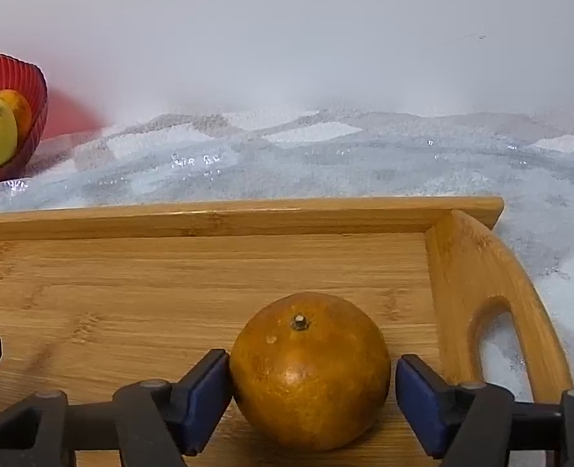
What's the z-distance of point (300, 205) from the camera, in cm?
It's 26.8 cm away.
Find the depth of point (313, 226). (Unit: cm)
26.7 cm, roughly.
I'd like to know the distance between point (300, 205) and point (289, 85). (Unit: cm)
It's about 31.3 cm.
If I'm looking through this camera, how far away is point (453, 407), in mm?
I'd estimate 94 mm.
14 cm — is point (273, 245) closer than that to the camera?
no
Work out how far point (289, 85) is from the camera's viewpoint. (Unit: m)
Depth: 0.540 m.
